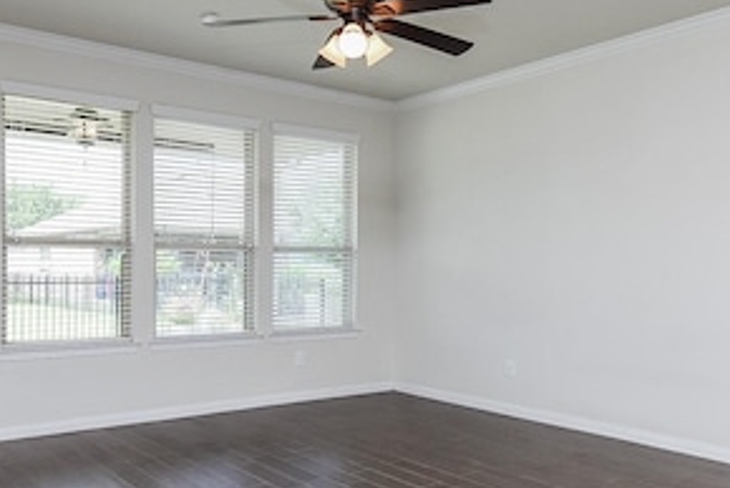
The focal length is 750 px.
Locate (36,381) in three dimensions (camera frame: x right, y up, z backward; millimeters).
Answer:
(-2272, -956, -5237)

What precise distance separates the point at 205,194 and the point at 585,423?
11.3 ft

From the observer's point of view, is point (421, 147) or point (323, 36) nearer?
point (323, 36)

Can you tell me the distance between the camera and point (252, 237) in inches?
251

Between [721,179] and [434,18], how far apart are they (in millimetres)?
2076

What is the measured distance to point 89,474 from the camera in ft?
14.0

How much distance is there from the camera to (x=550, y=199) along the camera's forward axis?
582 cm

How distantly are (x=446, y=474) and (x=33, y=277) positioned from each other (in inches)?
125

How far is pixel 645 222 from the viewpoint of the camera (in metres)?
5.16

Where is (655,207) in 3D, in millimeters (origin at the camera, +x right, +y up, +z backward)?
(1979, 243, -5101)

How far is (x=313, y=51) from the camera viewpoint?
5589 millimetres

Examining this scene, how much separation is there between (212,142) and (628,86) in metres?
3.20

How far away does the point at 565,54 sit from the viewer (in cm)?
562

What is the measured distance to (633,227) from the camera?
17.2 ft

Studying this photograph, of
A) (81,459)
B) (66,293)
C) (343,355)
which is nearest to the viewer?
(81,459)

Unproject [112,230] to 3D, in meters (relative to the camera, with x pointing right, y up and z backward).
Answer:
(-1.88, 0.10, -5.66)

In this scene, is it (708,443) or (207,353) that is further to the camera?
(207,353)

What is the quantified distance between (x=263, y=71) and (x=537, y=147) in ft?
7.50

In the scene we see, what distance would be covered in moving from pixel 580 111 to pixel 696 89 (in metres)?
0.91

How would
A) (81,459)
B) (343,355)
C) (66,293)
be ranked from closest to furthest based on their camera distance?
1. (81,459)
2. (66,293)
3. (343,355)

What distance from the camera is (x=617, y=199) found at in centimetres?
533

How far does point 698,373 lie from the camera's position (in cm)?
480

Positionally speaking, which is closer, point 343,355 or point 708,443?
point 708,443
